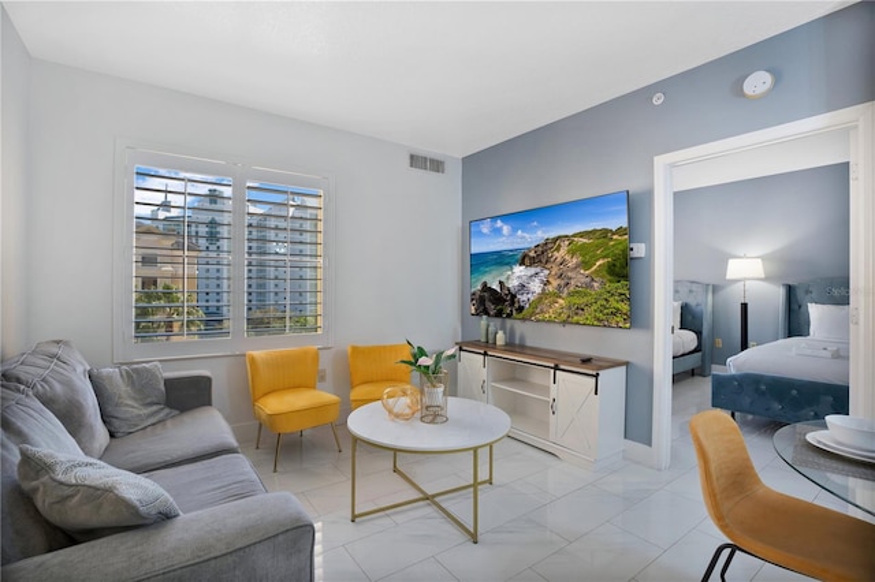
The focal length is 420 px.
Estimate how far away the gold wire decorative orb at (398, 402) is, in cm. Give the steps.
Endpoints: (381, 402), (420, 402)
Physical size ≈ 22.7 cm
Size in pixels = 420 − 381 = 39 px
Distance = focal length × physical size ÷ size in pixels = 420 × 22.7 ÷ 39 = 244.5 cm
